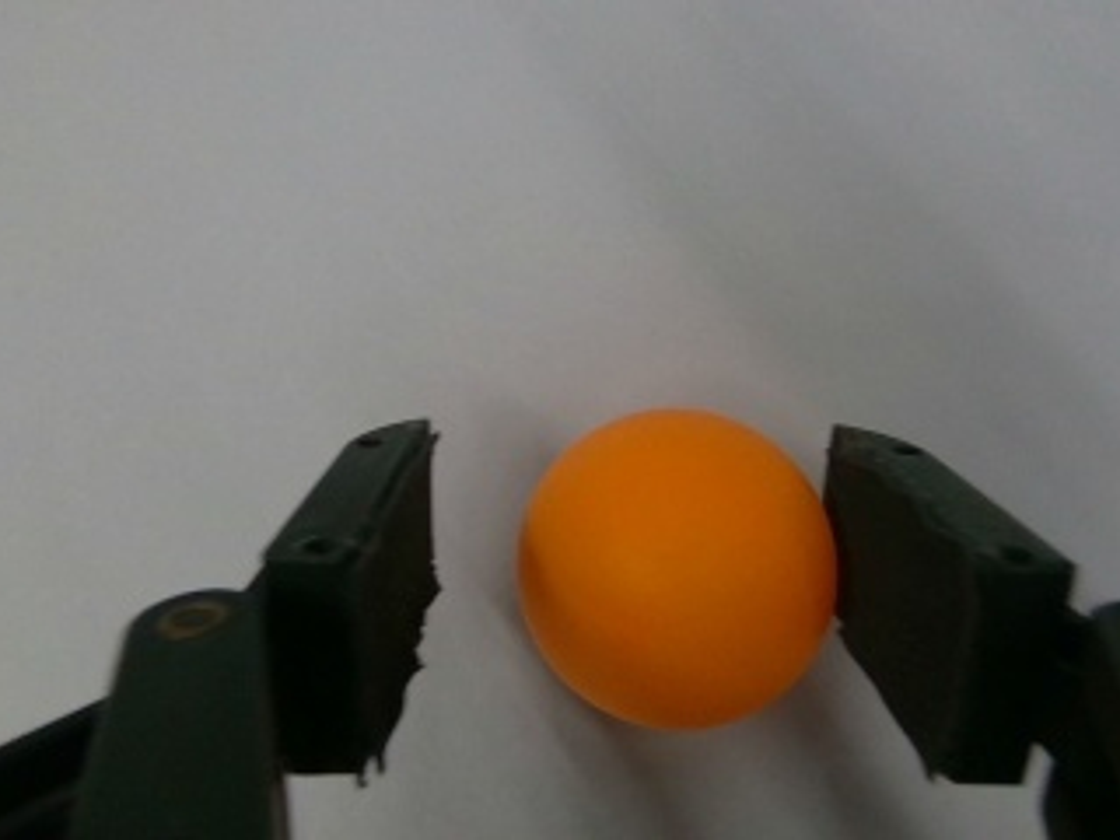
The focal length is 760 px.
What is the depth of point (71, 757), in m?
0.061
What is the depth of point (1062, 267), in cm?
12.5
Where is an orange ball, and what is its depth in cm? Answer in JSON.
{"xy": [680, 551], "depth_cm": 9.4}
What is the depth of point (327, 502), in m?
0.077
